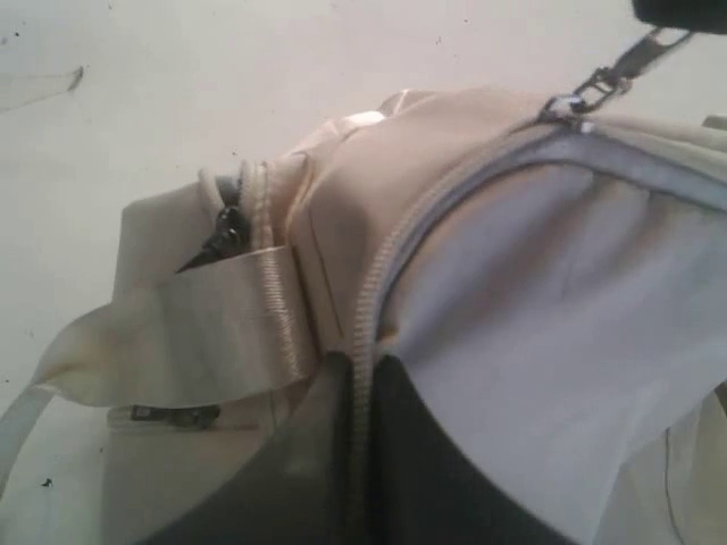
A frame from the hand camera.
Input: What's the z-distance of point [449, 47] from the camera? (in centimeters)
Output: 40.3cm
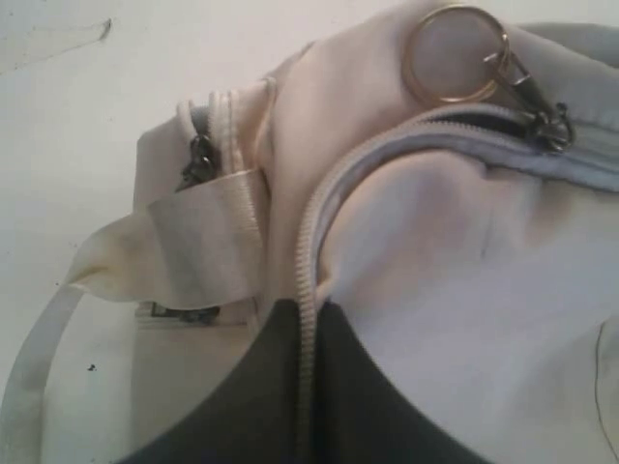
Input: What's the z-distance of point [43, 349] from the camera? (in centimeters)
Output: 24.6cm
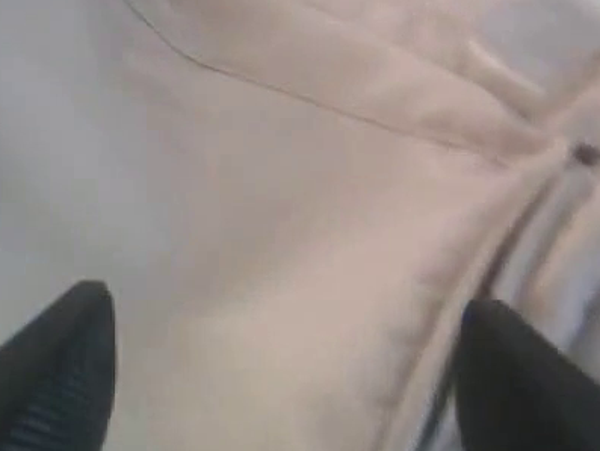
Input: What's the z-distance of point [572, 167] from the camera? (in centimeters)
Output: 28.6cm
